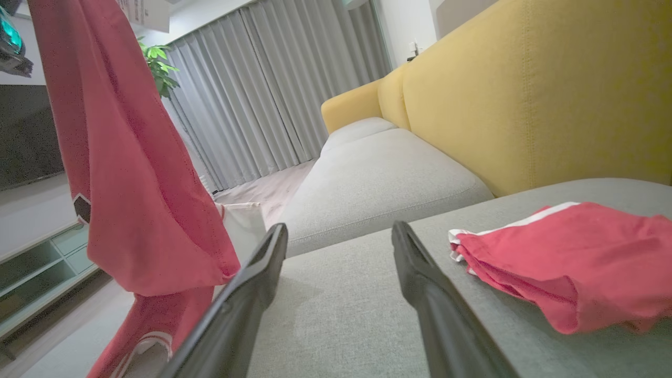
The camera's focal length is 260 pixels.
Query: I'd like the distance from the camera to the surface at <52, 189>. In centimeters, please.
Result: Somewhere near 192.0 centimeters.
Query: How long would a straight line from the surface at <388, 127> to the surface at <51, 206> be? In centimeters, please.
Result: 258.2 centimeters or so.
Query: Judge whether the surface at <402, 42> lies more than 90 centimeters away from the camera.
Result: yes
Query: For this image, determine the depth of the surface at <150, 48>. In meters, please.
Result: Estimated at 2.685 meters.
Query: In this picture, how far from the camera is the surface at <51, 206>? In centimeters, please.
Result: Estimated at 188.6 centimeters.
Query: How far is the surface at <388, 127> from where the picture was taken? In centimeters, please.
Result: Roughly 168.0 centimeters from the viewpoint.
